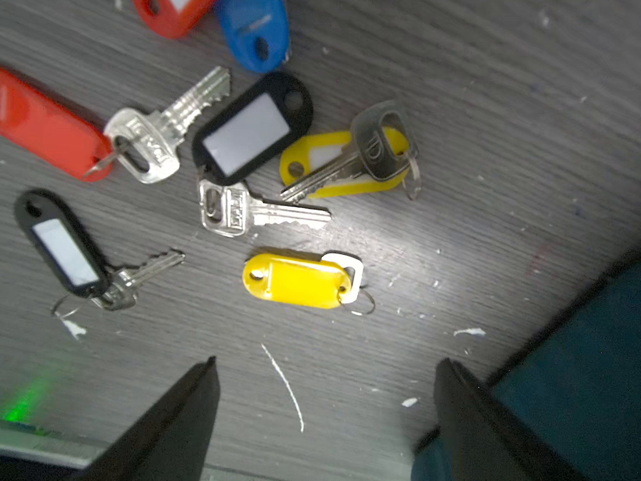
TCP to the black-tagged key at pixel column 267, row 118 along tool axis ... 4 cm.
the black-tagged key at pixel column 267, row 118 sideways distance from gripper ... 2 cm left.
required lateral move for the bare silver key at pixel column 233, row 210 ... Left.
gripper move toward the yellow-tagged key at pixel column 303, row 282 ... 1 cm left / 1 cm up / 4 cm forward.
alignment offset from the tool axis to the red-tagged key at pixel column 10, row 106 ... 10 cm left / 8 cm up.
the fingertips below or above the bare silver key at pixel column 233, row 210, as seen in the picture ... Below.
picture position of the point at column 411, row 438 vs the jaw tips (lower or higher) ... Lower.
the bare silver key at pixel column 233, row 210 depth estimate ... 11 cm.
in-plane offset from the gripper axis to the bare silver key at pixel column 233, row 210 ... 3 cm left / 4 cm up.
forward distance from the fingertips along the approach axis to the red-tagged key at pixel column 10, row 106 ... 4 cm.
